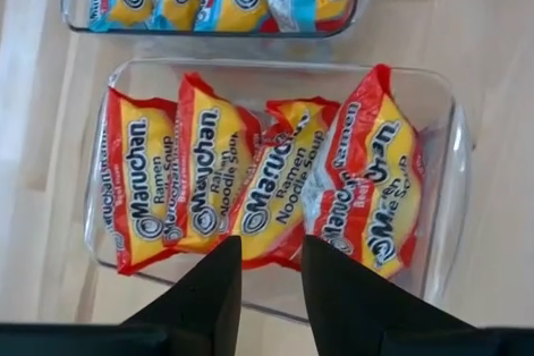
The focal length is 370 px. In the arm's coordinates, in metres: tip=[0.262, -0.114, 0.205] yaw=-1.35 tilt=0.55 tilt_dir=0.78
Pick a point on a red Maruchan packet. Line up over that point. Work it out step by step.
Red Maruchan packet: at (364, 185)
Going straight down, the gripper lands at: (326, 233)
Offset right in the image ≈ 0.029 m
Offset up in the image ≈ 0.029 m
Image right, in the arm's axes = (cos(yaw), sin(yaw)) = (cos(-1.35), sin(-1.35)) = (0.219, -0.976)
Image up, in the arm's axes = (-sin(yaw), cos(yaw)) = (0.976, 0.219)
Move = offset right × image right + offset up × image up = 0.029 × (0.219, -0.976) + 0.029 × (0.976, 0.219) = (0.035, -0.022) m
Goal = tip + move = (0.262, -0.114) + (0.035, -0.022) = (0.297, -0.136) m
Distance to move = √(0.035² + (-0.022)²) = 0.041 m
Lined up already (within 0.02 m)? 0.041 ≥ 0.02, so no
